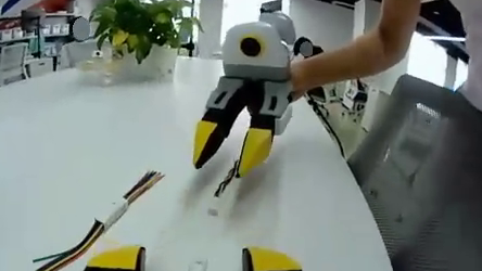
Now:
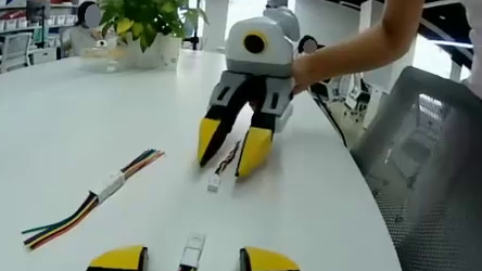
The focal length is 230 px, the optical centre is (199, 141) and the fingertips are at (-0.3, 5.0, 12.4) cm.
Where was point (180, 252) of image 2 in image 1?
out of view
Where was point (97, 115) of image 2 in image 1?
[96, 134]
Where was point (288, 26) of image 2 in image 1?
[283, 29]
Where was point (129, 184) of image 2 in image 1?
[132, 209]
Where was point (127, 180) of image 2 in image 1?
[130, 205]
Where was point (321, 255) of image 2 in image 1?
[322, 263]
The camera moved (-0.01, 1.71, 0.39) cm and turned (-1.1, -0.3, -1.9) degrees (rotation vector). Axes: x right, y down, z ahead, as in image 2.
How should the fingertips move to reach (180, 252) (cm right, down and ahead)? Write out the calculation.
Match in image 1: out of view, so can't triangulate
Depth ≈ 13.3 cm
Right of the camera ≈ -1.2 cm
Down from the camera ≈ 7.0 cm
Offset = (right, down, depth) - fingertips = (-1.2, 7.0, 13.3) - (-0.3, 5.0, 12.4) = (-0.9, 2.0, 0.9) cm
Between the fingers? no
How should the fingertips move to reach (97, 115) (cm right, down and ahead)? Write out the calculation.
Match in image 1: (96, 134)
Lens distortion: too large to triangulate
Depth ≈ 32.5 cm
Right of the camera ≈ -15.7 cm
Down from the camera ≈ -4.0 cm
Offset = (right, down, depth) - fingertips = (-15.7, -4.0, 32.5) - (-0.3, 5.0, 12.4) = (-15.4, -9.0, 20.1) cm
Between the fingers? no
